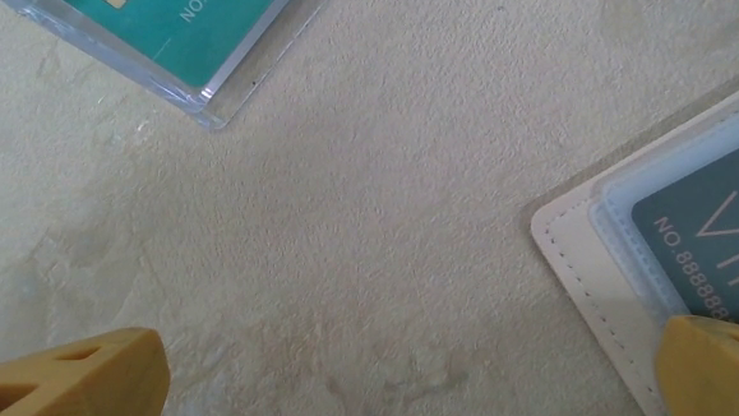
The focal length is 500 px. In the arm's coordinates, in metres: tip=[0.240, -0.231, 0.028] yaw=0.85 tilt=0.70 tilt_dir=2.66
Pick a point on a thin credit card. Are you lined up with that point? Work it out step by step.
Thin credit card: pixel (730, 230)
Where the gripper would land if lowered straight down: (420, 335)
Error right in the picture ≈ 0.061 m
Error up in the picture ≈ 0.022 m
Picture right, in the arm's axes = (cos(yaw), sin(yaw)) = (cos(0.85), sin(0.85)) = (0.660, 0.751)
Picture up, in the arm's axes = (-sin(yaw), cos(yaw)) = (-0.751, 0.660)
Move = error right × picture right + error up × picture up = 0.061 × (0.660, 0.751) + 0.022 × (-0.751, 0.660) = (0.024, 0.060) m
Target = tip + move = (0.240, -0.231) + (0.024, 0.060) = (0.264, -0.171) m
Distance to move = √(0.024² + 0.060²) = 0.065 m
Lined up (within 0.02 m)? 0.065 ≥ 0.02, so no
